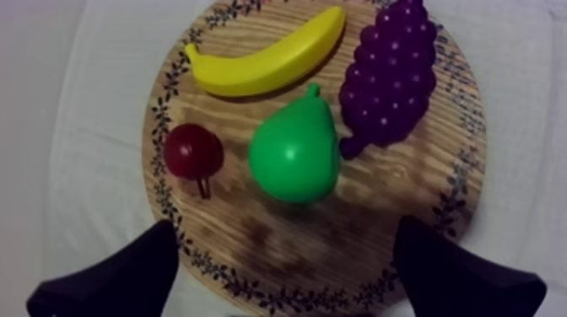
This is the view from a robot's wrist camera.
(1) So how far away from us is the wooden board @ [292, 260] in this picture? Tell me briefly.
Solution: Approximately 28.3 centimeters.
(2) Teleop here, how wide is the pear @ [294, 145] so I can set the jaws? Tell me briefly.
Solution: I'd put it at 6.9 centimeters.
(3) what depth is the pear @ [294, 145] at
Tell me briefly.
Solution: It's about 22.2 centimeters away.
